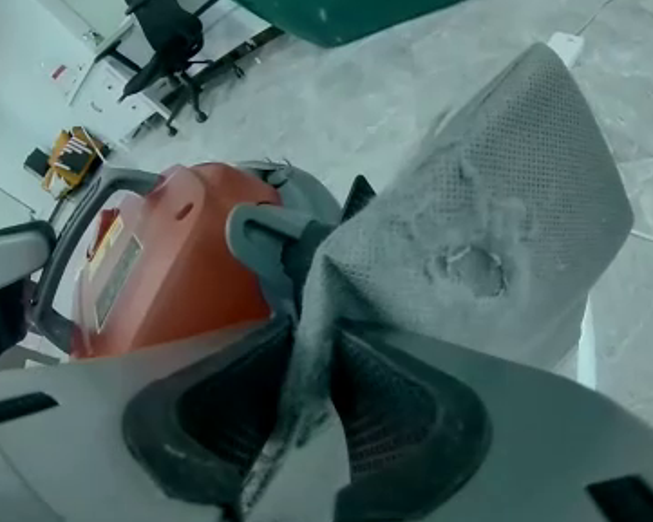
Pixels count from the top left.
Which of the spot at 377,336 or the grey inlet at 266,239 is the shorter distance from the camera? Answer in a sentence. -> The spot at 377,336 is closer to the camera.
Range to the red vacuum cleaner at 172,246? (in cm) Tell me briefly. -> Somewhere near 12.2 centimeters.
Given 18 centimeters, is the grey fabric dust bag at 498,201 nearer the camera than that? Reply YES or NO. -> YES.
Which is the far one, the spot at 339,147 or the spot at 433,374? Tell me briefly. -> Looks like the spot at 339,147.
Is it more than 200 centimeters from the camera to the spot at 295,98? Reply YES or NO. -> NO.
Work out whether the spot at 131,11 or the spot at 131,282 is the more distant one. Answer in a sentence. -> The spot at 131,11 is further.
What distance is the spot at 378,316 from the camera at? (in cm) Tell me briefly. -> Approximately 11.0 centimeters.
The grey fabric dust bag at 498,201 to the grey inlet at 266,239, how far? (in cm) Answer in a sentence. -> I get 10.2 centimeters.
